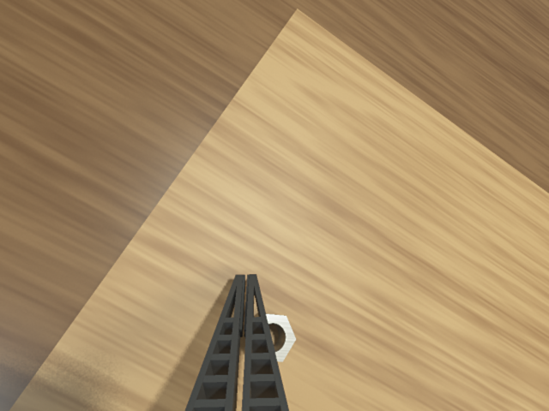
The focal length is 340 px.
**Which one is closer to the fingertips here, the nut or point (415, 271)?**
The nut

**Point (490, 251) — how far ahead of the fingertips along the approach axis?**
47 mm

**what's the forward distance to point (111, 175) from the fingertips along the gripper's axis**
29 mm

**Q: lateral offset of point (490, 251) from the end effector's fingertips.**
151 mm to the right

